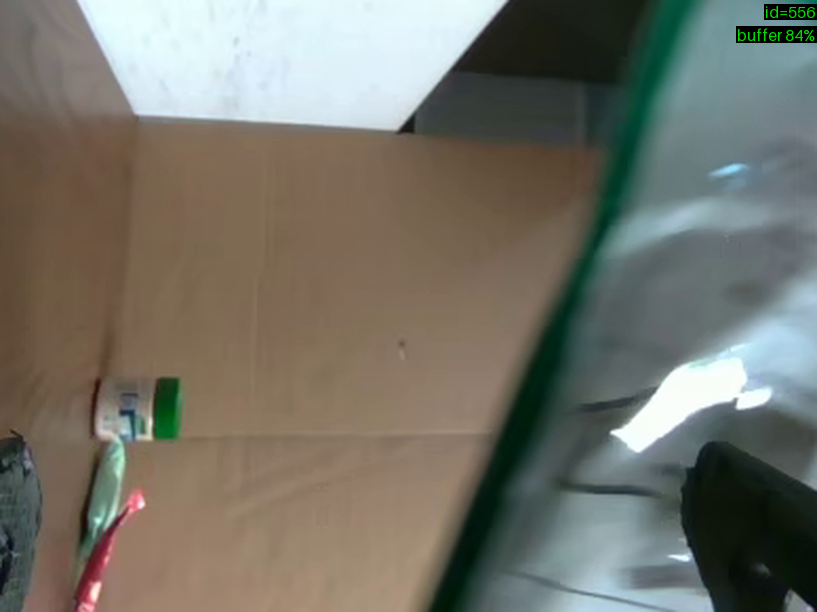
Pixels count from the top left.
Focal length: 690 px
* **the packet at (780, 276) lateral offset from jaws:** Right by 8.1 centimetres.
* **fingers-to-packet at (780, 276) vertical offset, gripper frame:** Up by 0.7 centimetres.
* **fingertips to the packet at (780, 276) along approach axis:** 4.3 centimetres.
